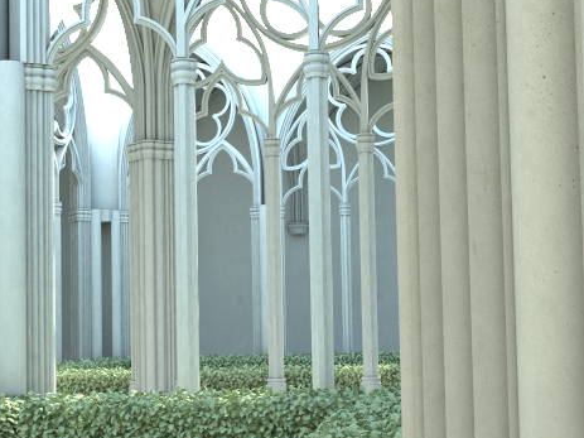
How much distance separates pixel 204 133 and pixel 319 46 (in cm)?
1827

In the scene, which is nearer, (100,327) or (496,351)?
(496,351)

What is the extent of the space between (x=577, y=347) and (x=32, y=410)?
8.71 meters

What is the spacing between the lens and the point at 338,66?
25324mm

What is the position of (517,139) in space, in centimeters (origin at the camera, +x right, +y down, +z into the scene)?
(34, -12, 167)

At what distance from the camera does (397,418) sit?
676cm

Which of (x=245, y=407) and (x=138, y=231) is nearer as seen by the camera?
(x=245, y=407)

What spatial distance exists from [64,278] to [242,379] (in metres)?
14.3

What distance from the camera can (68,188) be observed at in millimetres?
29103

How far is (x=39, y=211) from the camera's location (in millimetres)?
10851

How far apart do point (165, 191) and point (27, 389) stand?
207 inches

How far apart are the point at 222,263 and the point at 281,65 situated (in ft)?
18.2

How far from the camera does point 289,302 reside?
91.5ft

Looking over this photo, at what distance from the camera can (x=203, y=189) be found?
1123 inches

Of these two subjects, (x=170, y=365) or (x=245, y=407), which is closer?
(x=245, y=407)

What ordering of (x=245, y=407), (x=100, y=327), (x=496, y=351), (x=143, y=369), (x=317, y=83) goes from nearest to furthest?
(x=496, y=351) < (x=245, y=407) < (x=317, y=83) < (x=143, y=369) < (x=100, y=327)

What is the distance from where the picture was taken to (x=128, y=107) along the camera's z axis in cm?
2526

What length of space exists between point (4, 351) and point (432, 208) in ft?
30.3

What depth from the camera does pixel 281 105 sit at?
15.4 metres

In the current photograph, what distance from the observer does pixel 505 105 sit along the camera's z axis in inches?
67.4

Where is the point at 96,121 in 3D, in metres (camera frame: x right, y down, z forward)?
(-4.34, -2.15, 25.18)

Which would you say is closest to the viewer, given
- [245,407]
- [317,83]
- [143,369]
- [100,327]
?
[245,407]

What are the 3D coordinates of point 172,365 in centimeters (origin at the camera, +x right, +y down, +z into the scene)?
(-162, 199, 1522)
